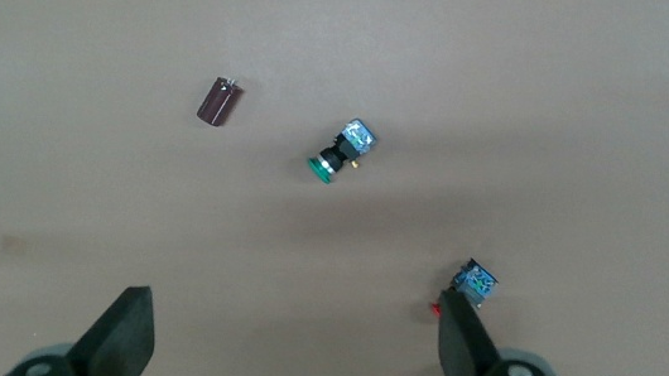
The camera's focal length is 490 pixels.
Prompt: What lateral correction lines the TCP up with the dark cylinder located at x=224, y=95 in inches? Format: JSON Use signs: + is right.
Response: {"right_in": -4.3}

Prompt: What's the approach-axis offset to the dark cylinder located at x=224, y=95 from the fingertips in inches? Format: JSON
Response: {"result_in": 15.7}

